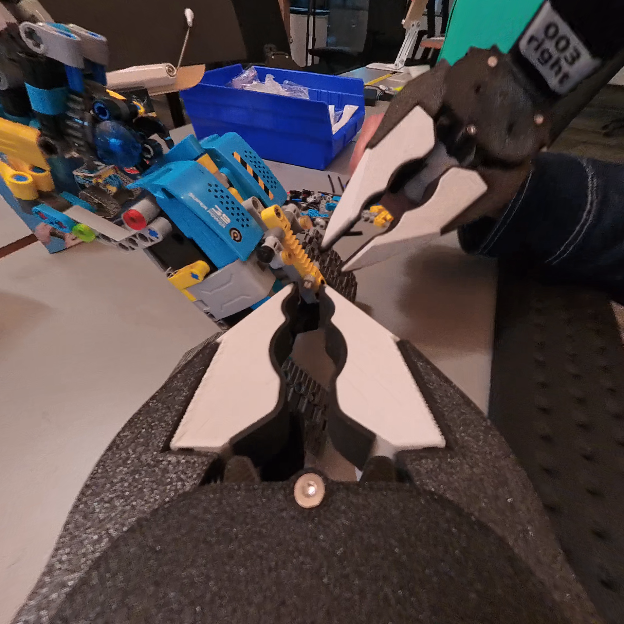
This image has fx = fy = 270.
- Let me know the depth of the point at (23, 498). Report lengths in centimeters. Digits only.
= 16.2
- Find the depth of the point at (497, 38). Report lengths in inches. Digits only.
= 36.5
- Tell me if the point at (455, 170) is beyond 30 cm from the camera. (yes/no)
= no
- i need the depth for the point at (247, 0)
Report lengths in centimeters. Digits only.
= 113.4
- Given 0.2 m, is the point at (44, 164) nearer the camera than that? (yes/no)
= yes
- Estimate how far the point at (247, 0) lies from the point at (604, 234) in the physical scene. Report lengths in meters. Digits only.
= 1.598
